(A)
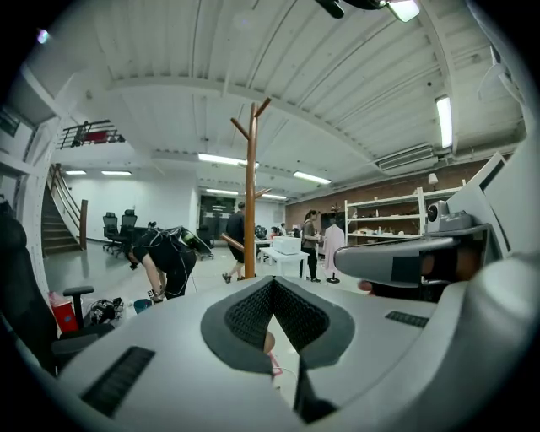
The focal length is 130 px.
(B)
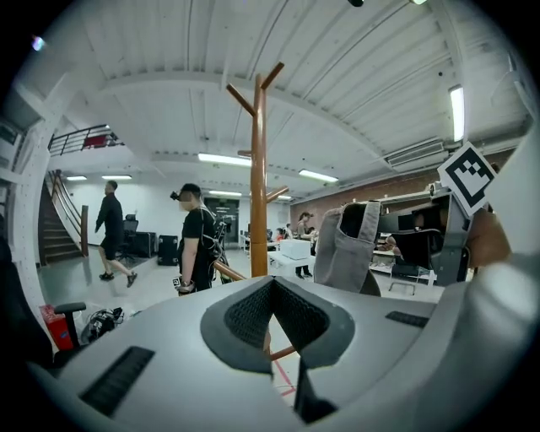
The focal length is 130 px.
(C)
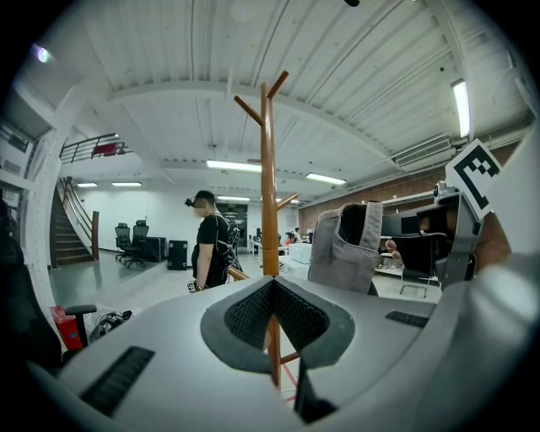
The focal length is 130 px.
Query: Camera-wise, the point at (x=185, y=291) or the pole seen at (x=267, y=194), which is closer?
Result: pole seen at (x=267, y=194)
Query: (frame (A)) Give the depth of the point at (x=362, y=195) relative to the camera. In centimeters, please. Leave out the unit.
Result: 347
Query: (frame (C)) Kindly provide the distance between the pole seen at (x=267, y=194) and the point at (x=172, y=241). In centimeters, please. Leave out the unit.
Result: 424
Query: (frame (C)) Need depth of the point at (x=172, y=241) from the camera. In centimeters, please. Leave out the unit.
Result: 319
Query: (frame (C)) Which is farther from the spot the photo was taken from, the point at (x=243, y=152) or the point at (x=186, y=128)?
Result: point at (x=243, y=152)
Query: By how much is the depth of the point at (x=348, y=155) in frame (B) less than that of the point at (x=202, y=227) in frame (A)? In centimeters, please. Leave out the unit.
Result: 150
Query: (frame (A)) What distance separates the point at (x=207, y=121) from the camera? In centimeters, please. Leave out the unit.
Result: 168
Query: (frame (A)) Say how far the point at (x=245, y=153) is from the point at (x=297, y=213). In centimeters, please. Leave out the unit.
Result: 374
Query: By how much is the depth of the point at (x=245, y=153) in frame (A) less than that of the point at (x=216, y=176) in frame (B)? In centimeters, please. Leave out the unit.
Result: 115
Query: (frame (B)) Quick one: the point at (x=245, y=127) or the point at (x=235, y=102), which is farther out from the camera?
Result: point at (x=245, y=127)
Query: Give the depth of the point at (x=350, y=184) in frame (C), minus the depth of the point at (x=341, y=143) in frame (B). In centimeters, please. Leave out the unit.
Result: 189
